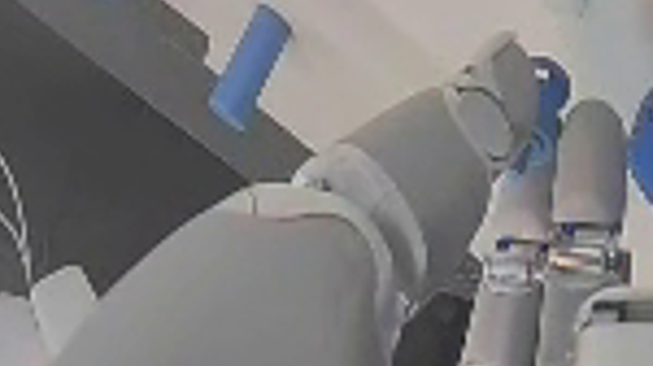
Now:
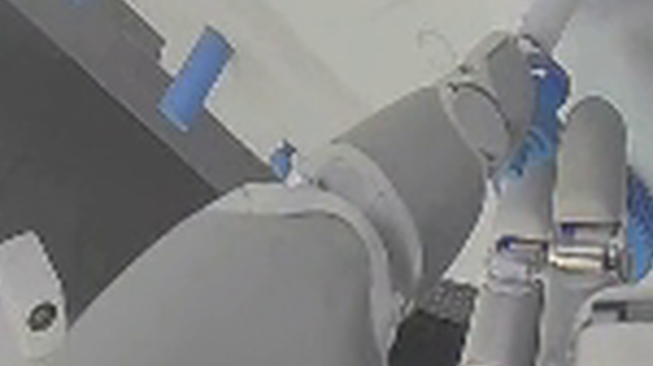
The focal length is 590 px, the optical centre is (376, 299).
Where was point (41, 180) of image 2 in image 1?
[91, 211]
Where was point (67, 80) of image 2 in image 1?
[113, 104]
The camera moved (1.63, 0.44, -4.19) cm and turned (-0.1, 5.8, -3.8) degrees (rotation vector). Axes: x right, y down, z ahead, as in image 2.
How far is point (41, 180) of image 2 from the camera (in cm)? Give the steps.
Match in image 1: (91, 211)
Lens distortion: too large to triangulate
Estimated depth ≈ 116.8 cm
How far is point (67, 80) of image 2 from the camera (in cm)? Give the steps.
Match in image 1: (113, 104)
Lens distortion: too large to triangulate
Estimated depth ≈ 114.8 cm
